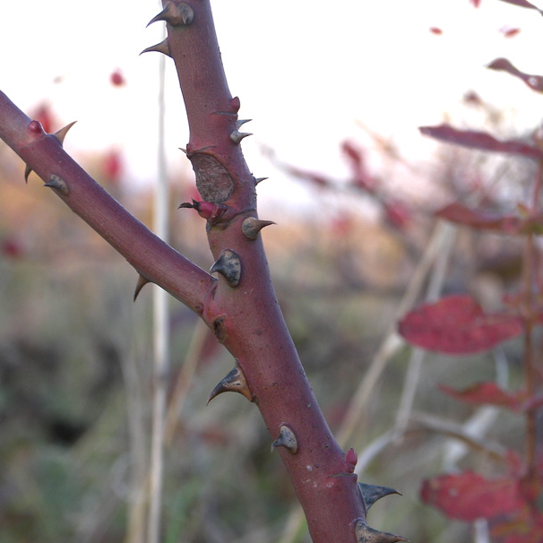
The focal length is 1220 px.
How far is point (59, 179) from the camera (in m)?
0.192
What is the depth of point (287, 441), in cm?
19.6
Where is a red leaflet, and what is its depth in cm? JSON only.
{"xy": [457, 326], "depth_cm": 27.8}
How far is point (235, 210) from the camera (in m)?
0.198
